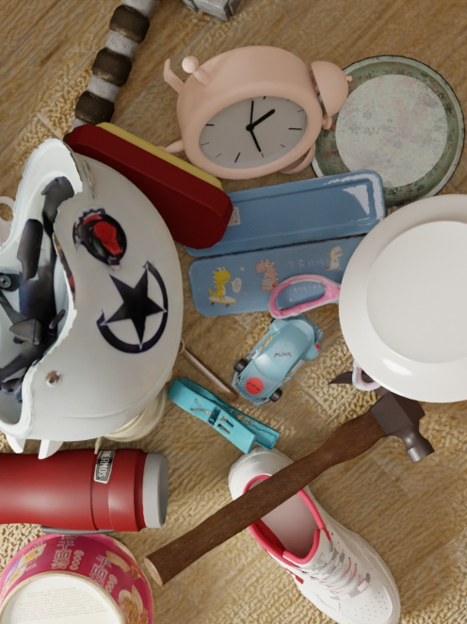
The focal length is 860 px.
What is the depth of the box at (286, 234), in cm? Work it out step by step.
Edges: (187, 250), (384, 217)
Actual size across the view ≈ 19.9 cm
Size in the image = √((384 − 187)² + (250 − 217)²) = 200 px
Distance from the camera = focal length × actual size ÷ size in the image = 860 × 19.9 ÷ 200 = 85.6 cm
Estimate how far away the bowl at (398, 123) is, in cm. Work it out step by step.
Edges: (436, 71), (386, 206)
Actual size across the view ≈ 14.2 cm
Size in the image = √((436 − 386)² + (206 − 71)²) = 144 px
Distance from the camera = focal length × actual size ÷ size in the image = 860 × 14.2 ÷ 144 = 84.8 cm
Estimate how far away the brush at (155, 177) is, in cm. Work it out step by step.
Edges: (85, 124), (219, 242)
Actual size across the view ≈ 17.1 cm
Size in the image = √((219 − 85)² + (242 − 124)²) = 179 px
Distance from the camera = focal length × actual size ÷ size in the image = 860 × 17.1 ÷ 179 = 82.2 cm
